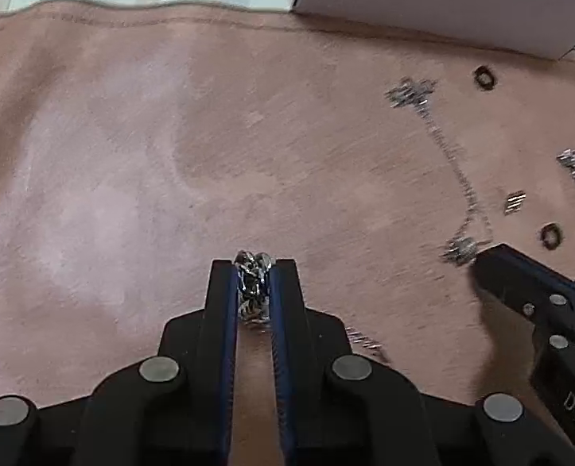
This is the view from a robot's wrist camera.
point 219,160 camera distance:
7.9in.
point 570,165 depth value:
9.6in.
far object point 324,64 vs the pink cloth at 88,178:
Point 324,64.
